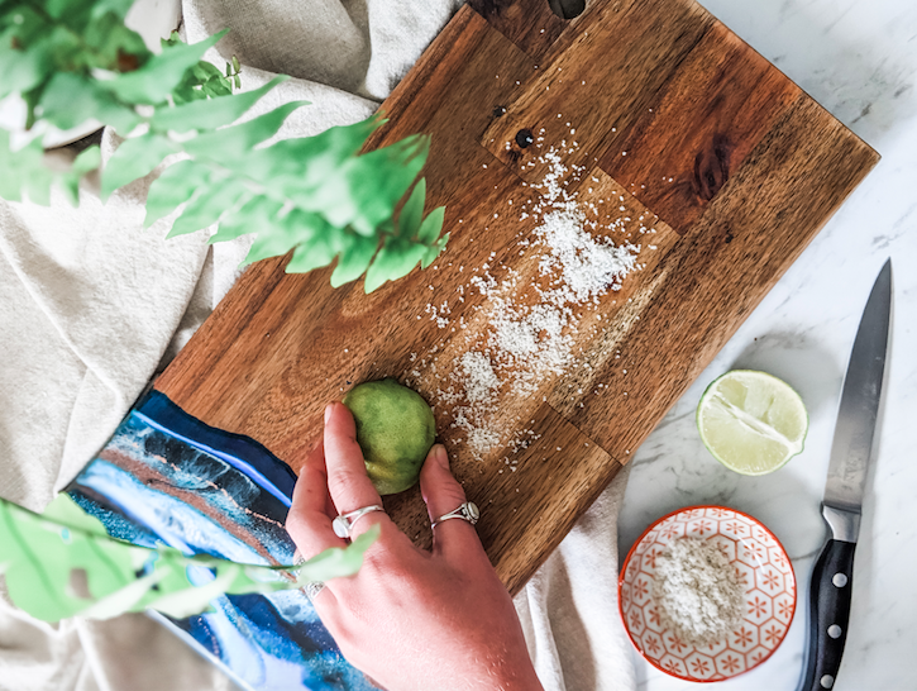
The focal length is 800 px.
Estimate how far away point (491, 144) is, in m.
0.375
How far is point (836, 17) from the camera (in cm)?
39.9
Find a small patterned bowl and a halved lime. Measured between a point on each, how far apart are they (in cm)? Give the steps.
Small patterned bowl: at (750, 572), depth ≈ 40.8 cm
Halved lime: at (751, 422), depth ≈ 39.2 cm
Offset in the image plane ≈ 7.9 cm
Depth offset = 40.8 − 39.2 = 1.6 cm
Distance = √(offset in the image plane² + depth offset²) = √(7.9² + 1.6²) = 8.1 cm
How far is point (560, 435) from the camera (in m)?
0.377
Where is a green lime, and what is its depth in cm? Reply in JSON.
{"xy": [391, 432], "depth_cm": 35.5}
